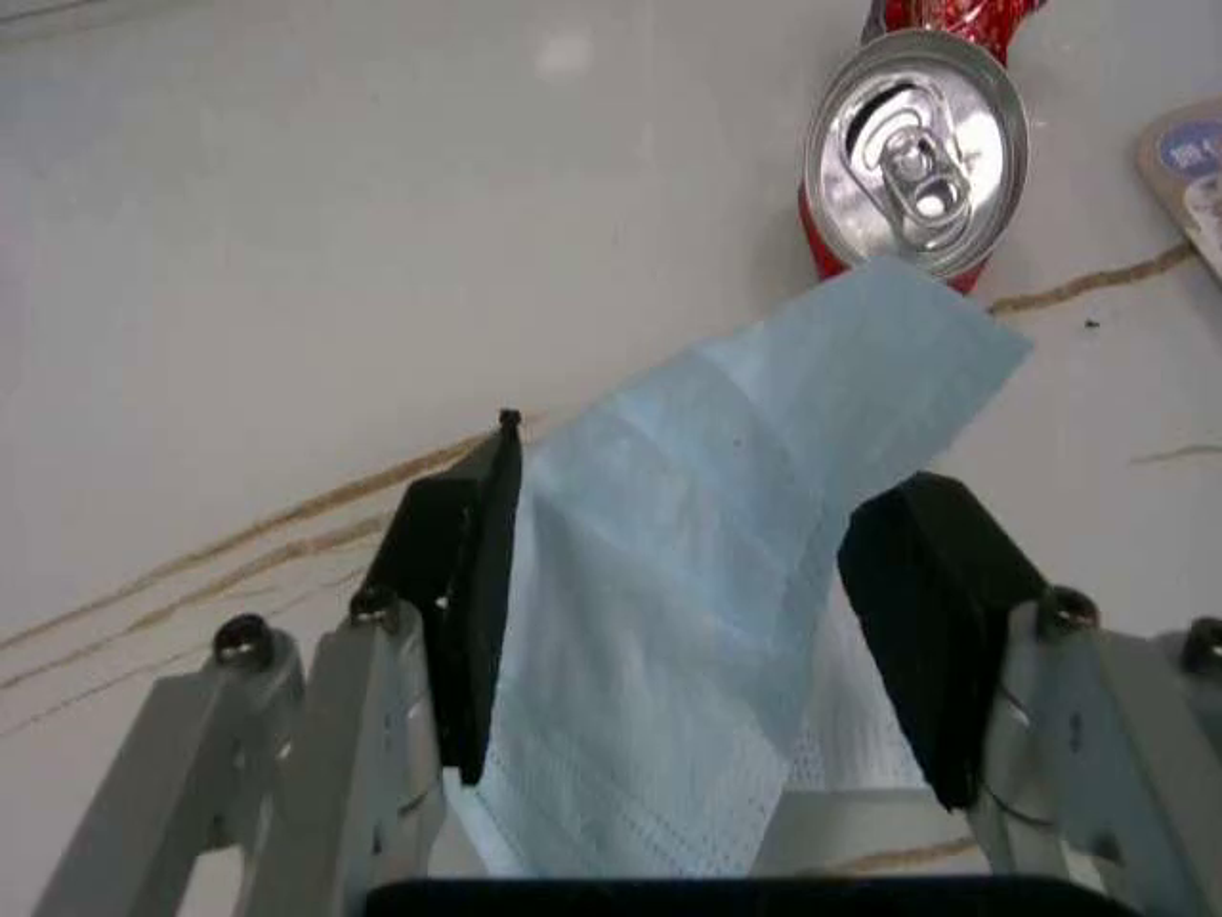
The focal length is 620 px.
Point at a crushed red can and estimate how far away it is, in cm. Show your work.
Position in the image: (913, 157)
Edges: (804, 145), (1026, 169)
Span in the image = √((1026 - 804)² + (169 - 145)²) = 223 px
Physical span ≈ 5.1 cm
Distance = focal length × physical span / span in the image = 620 × 5.1 / 223 = 14.2 cm
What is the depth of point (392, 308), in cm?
19.4
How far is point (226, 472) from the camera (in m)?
0.17
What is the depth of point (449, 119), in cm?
24.2
